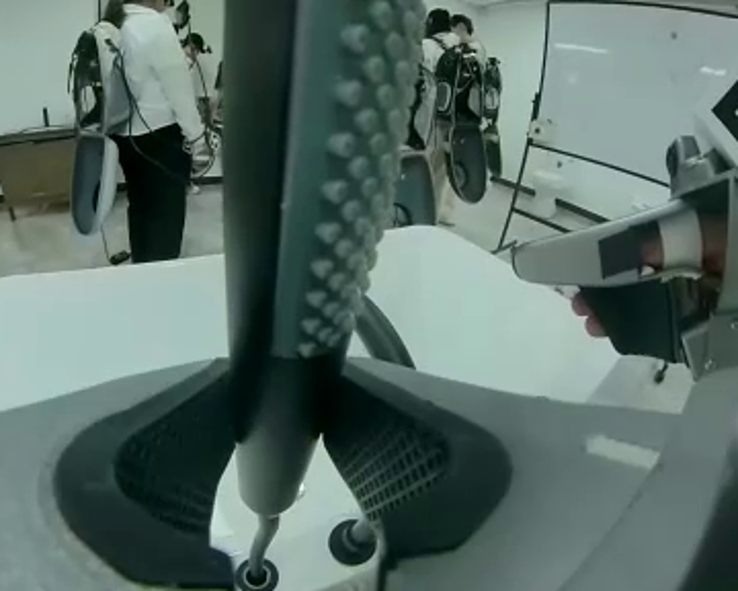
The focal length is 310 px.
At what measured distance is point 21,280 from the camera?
1.520 feet

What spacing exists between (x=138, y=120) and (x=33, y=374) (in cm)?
93.2

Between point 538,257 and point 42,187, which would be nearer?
point 538,257

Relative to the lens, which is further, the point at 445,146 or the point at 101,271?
the point at 445,146

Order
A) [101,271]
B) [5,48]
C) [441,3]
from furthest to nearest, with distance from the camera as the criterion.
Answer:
[441,3], [5,48], [101,271]

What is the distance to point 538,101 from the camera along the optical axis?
5.364 ft

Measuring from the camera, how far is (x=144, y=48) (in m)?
0.64

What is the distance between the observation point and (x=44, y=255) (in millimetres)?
1252

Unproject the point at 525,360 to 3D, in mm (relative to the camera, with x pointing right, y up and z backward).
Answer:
(323, -139, -665)

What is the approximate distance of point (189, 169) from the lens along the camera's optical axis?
3.369 ft

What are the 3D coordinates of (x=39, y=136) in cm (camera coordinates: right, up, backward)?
(-234.7, 105.0, -122.4)

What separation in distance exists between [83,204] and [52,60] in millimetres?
2146

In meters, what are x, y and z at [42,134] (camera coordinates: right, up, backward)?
(-2.336, 1.069, -1.231)

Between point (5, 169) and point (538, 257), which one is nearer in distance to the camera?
point (538, 257)

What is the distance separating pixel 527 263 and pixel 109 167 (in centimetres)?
124.8

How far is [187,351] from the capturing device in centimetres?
52.5

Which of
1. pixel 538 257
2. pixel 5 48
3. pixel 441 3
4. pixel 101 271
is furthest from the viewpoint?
pixel 441 3

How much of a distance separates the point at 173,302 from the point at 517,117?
4.51 m

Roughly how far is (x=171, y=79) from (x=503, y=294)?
1.27 metres

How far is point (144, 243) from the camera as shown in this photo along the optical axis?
3.700 feet

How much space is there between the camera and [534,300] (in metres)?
0.84

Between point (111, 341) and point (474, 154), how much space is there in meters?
1.81

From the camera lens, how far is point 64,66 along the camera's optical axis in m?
1.29
